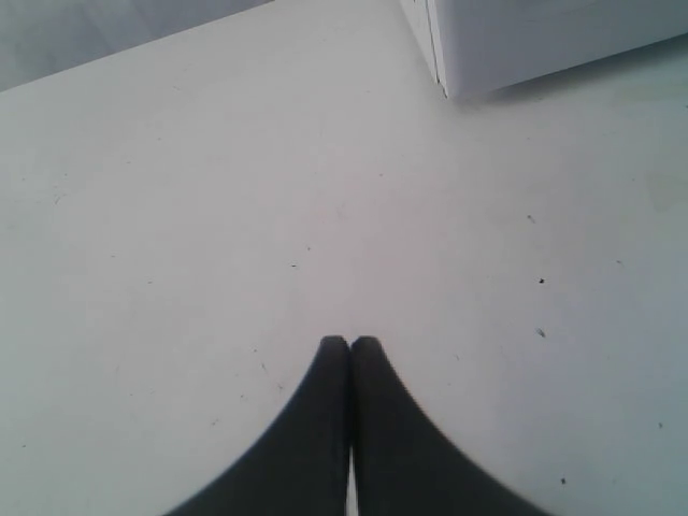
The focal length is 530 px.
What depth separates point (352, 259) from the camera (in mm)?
343

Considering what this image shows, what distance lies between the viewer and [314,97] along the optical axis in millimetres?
498

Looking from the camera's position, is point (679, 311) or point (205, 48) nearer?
point (679, 311)

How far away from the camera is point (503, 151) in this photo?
381mm

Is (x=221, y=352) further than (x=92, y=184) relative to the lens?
No

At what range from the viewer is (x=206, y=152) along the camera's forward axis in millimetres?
480

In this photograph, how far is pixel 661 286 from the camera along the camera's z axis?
270 millimetres

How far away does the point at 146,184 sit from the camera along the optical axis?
0.47 meters

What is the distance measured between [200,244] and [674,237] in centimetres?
30.3

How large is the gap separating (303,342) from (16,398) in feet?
0.60

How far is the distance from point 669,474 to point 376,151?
28.3 cm

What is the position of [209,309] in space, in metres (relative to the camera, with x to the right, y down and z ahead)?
(-0.086, 0.048, 0.341)

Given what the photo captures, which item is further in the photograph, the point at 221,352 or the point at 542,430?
the point at 221,352

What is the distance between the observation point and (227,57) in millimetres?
602

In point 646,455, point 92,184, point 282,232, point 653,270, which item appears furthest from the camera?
point 92,184

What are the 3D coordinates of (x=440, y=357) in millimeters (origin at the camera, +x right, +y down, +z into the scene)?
(50, 63, 271)

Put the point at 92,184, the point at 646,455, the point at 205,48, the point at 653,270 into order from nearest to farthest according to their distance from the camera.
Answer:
the point at 646,455, the point at 653,270, the point at 92,184, the point at 205,48

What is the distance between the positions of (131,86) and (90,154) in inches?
4.67

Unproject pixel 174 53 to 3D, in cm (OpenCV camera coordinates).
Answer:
(-20.3, -21.9, 64.5)

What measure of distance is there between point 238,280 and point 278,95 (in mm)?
232

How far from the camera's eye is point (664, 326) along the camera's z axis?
25.4 centimetres

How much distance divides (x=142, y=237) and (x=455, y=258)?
245 mm

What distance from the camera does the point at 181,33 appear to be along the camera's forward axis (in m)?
0.68
